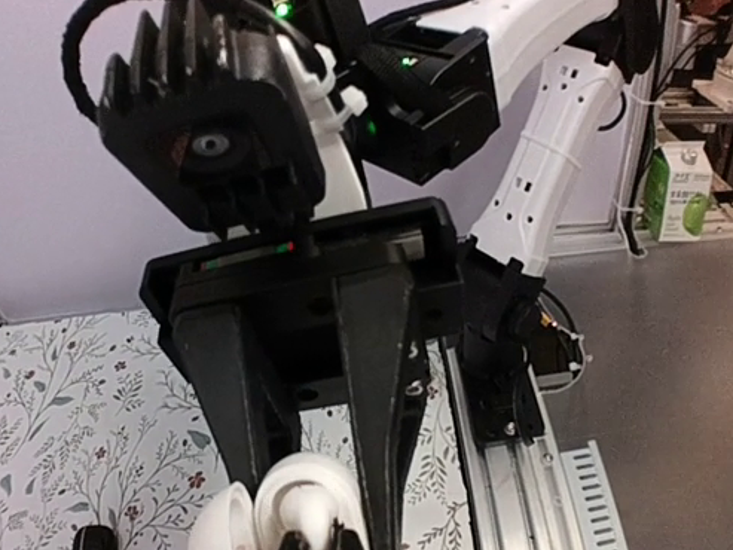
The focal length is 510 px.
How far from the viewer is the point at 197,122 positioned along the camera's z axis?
8.2 cm

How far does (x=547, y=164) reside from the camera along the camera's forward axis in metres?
0.394

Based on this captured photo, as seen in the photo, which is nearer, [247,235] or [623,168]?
[247,235]

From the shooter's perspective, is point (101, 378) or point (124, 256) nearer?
point (101, 378)

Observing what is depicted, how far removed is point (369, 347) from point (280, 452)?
0.160 ft

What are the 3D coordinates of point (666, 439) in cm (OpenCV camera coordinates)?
(30.1, 15.7, 42.6)

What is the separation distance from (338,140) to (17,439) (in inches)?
23.49

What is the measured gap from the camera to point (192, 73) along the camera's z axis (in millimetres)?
72

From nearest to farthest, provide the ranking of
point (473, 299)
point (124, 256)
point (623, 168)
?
point (473, 299), point (623, 168), point (124, 256)

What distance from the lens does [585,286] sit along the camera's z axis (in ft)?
1.953

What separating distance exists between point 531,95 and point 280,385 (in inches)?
20.23

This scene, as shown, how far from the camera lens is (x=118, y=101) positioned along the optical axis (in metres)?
0.074

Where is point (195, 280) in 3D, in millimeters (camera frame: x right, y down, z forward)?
(-50, 1, 143)

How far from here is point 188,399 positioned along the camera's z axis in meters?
0.529

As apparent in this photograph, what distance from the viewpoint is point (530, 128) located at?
0.403 m

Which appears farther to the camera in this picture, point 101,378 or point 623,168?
point 623,168

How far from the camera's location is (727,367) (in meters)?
0.474

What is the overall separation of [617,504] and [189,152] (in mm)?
457

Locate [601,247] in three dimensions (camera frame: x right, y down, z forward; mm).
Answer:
(322, -39, 646)

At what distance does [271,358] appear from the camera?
160 mm

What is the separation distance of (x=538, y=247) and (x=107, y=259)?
0.572 meters

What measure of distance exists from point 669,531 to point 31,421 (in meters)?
0.704

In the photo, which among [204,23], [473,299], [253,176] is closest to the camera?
[204,23]
